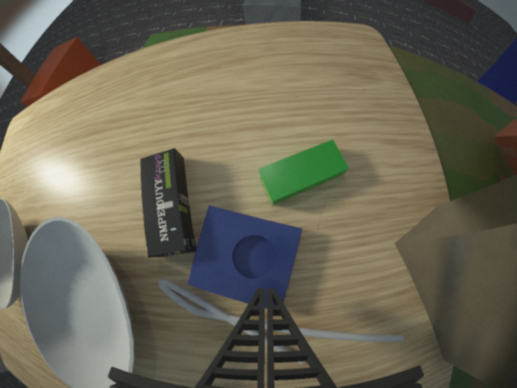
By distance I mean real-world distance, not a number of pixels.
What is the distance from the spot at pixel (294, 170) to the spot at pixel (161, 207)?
9 cm
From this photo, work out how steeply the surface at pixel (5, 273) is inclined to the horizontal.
42 deg
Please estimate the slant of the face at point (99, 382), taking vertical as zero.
39 deg
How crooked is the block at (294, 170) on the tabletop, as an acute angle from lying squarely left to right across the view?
22 deg
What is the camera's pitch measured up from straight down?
15 deg
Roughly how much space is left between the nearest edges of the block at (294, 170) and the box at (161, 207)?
5 cm
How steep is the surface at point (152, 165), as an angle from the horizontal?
0 deg
